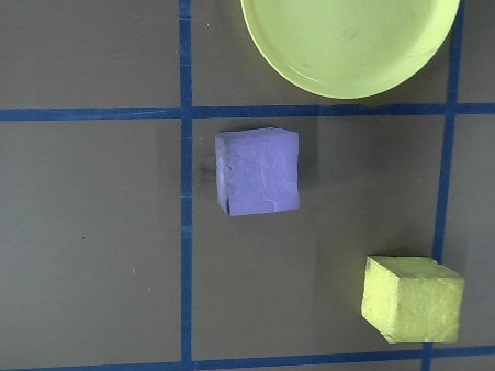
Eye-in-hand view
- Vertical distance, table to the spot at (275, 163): 0.061 metres
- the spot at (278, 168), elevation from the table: 0.061 metres
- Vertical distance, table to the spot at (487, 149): 0.000 metres
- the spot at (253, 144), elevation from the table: 0.060 metres
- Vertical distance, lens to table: 0.445 metres
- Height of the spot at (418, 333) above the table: 0.063 metres
